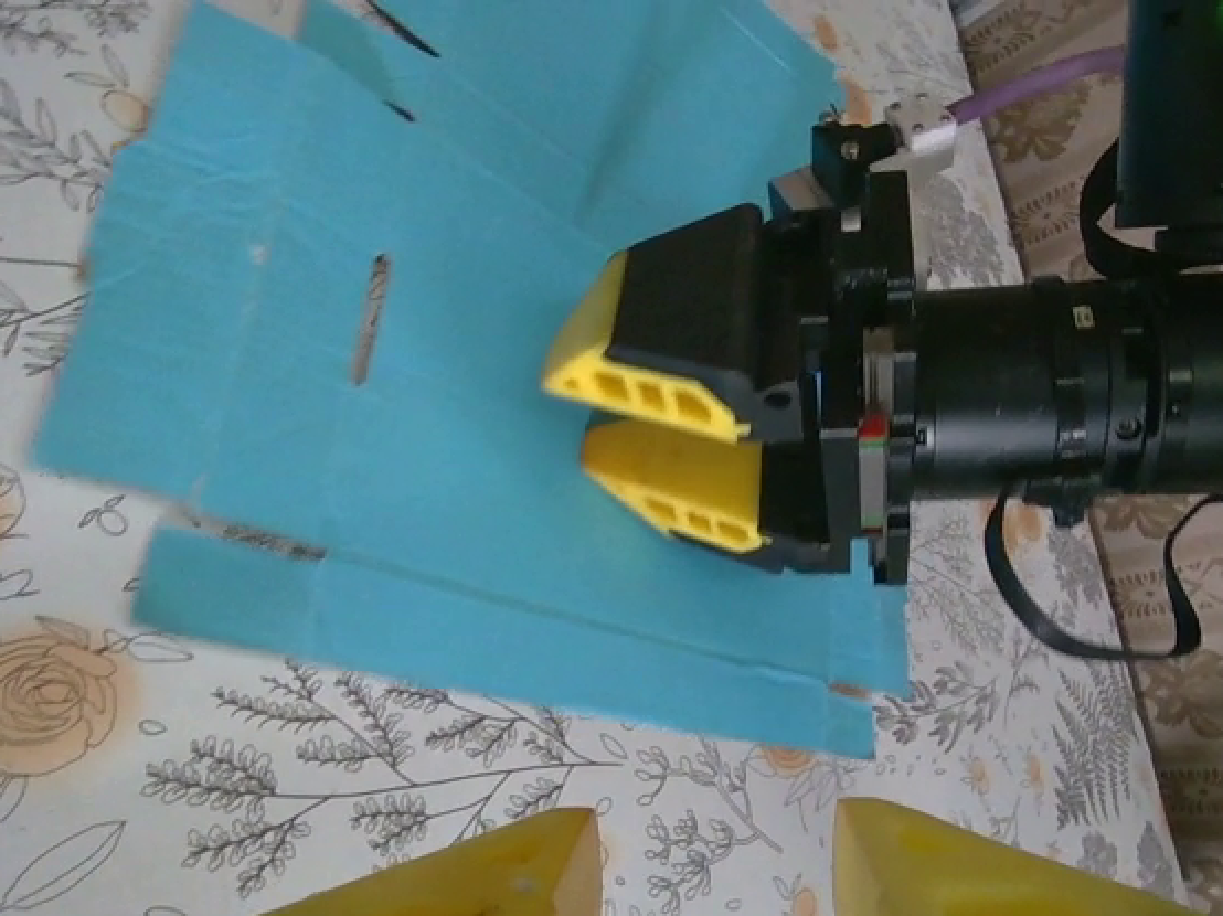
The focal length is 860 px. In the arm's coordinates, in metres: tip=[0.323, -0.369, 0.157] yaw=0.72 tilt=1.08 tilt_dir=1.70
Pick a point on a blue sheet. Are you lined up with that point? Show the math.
Blue sheet: at (559, 133)
Going straight down, the gripper lands at: (262, 857)
Gap right in the picture ≈ 0.054 m
Gap up in the picture ≈ 0.233 m
Picture right, in the arm's axes = (cos(yaw), sin(yaw)) = (cos(0.72), sin(0.72)) = (0.752, 0.659)
Picture up, in the arm's axes = (-sin(yaw), cos(yaw)) = (-0.659, 0.752)
Move = gap right × picture right + gap up × picture up = 0.054 × (0.752, 0.659) + 0.233 × (-0.659, 0.752) = (-0.113, 0.211) m
Target = tip + move = (0.323, -0.369) + (-0.113, 0.211) = (0.210, -0.158) m
Distance to move = √((-0.113)² + 0.211²) = 0.239 m
Lined up (within 0.02 m)? 0.239 ≥ 0.02, so no
